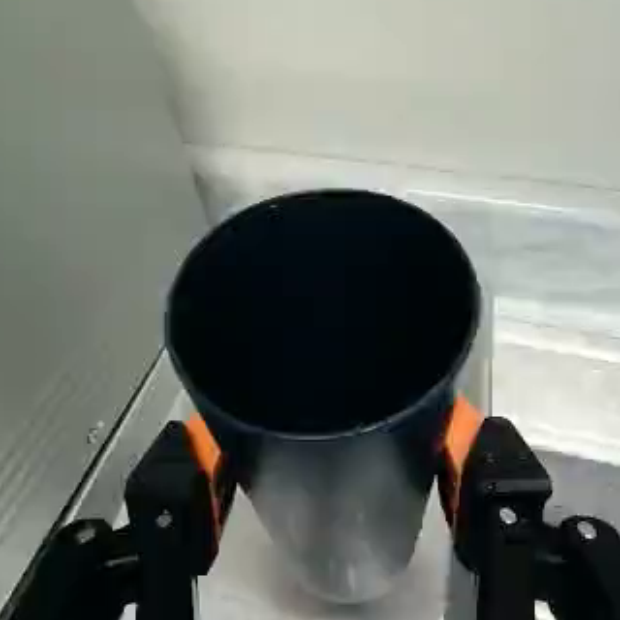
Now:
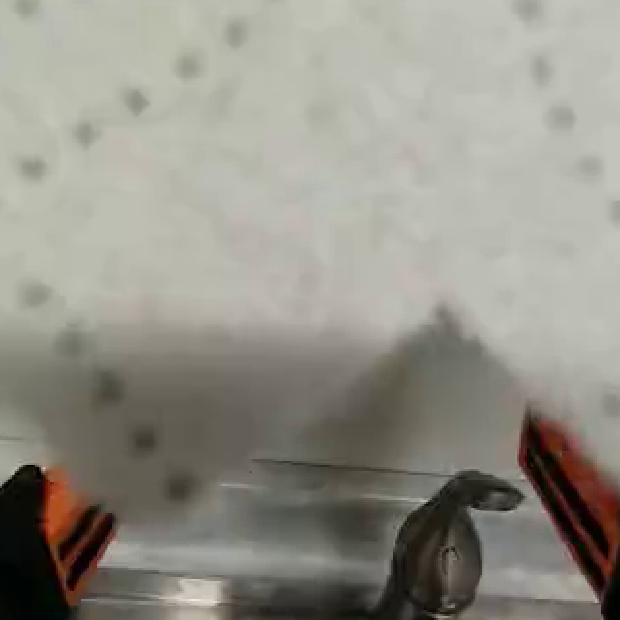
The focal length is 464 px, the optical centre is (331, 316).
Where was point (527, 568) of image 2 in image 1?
out of view
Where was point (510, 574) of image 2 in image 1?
out of view
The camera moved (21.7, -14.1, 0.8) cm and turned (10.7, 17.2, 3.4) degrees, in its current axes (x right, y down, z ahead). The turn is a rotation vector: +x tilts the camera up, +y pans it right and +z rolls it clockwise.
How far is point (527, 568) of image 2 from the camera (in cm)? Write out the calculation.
In image 1: out of view, so can't triangulate
Depth by eye: about 41.3 cm
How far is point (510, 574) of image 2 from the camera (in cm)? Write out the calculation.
In image 1: out of view, so can't triangulate
Depth by eye: about 41.5 cm
